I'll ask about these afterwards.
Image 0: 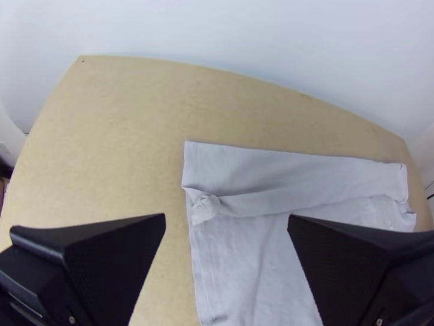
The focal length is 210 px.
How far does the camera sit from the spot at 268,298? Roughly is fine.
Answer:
Roughly 235 millimeters
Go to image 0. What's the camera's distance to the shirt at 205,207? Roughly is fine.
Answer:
Roughly 282 millimeters
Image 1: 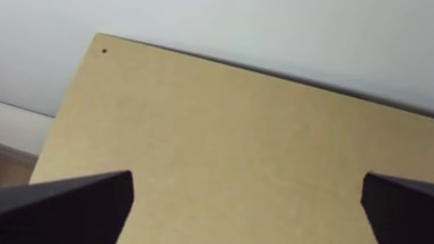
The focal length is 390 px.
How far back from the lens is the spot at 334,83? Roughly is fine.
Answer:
Roughly 542 millimeters
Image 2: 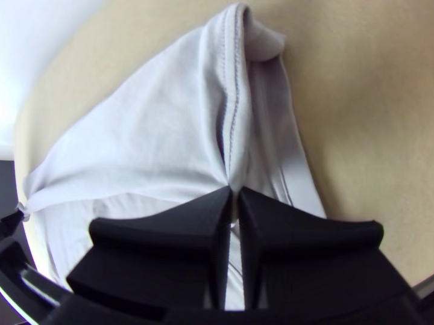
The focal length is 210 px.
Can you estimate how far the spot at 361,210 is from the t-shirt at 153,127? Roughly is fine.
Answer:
Roughly 162 millimeters
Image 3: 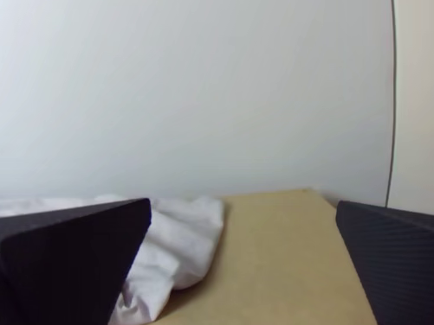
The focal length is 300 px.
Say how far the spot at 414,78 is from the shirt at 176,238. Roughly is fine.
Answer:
Roughly 653 millimeters
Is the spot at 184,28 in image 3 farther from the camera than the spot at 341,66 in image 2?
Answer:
Yes
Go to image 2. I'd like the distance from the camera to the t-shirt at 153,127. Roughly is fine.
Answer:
Roughly 155 millimeters
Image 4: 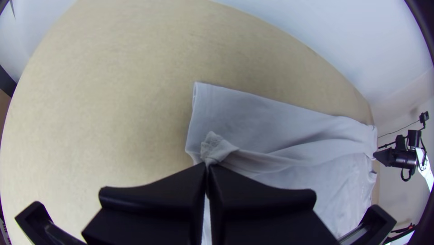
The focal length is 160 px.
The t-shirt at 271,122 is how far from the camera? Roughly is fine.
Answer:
Roughly 184 millimeters
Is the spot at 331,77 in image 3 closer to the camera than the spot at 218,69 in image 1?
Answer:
No
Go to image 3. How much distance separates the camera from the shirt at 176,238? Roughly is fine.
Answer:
Roughly 406 millimeters
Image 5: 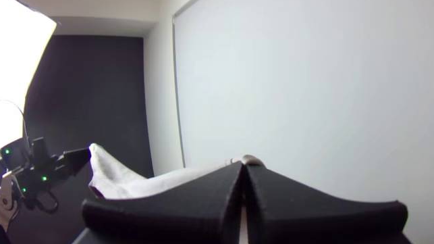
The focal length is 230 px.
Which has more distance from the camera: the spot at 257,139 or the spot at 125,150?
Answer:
The spot at 125,150
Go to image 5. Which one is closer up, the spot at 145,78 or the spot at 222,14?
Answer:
The spot at 222,14
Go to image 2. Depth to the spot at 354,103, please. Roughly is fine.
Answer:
Roughly 107 millimeters
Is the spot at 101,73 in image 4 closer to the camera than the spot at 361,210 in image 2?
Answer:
No
